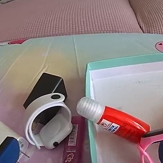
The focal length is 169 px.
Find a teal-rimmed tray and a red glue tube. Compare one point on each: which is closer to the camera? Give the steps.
Teal-rimmed tray: at (130, 92), depth ≈ 21.4 cm
Red glue tube: at (117, 121), depth ≈ 14.9 cm
Depths: 14.9 < 21.4
Answer: red glue tube
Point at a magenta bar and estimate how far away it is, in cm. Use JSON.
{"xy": [72, 155], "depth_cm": 16.0}
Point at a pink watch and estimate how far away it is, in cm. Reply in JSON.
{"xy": [150, 137], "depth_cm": 13.3}
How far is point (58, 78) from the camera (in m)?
0.199
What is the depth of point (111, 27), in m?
0.393
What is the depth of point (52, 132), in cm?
17.5
